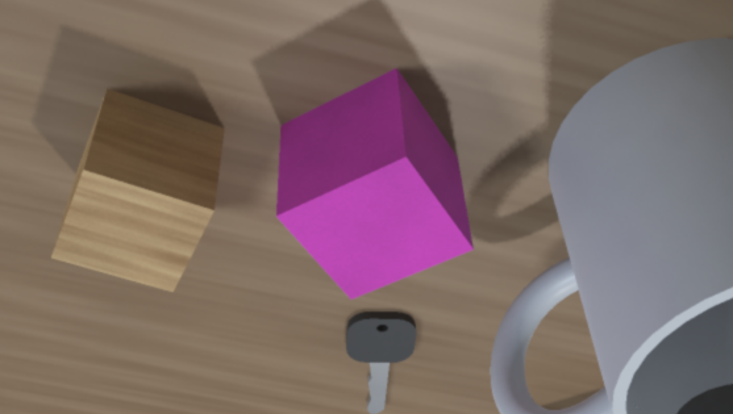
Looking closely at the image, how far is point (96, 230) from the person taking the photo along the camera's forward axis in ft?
0.791

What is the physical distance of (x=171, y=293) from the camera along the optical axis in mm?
308

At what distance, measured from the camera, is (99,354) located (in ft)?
1.078

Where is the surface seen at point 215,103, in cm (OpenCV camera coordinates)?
(-4.1, -2.8, 25.6)

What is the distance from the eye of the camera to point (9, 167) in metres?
0.269

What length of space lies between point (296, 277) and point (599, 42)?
4.77 inches

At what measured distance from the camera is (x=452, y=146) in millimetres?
270

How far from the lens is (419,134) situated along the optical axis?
243 millimetres

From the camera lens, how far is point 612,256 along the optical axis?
0.224 meters

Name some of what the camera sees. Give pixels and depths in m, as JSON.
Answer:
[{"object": "mug", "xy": [700, 228], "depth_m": 0.206}, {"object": "block", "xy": [371, 187], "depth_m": 0.230}, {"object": "key", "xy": [379, 347], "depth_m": 0.326}]

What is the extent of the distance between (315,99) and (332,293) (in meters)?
0.080

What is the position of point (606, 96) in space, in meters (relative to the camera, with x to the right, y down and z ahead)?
(0.063, -0.029, 0.251)

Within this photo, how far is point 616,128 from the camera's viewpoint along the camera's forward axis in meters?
0.242
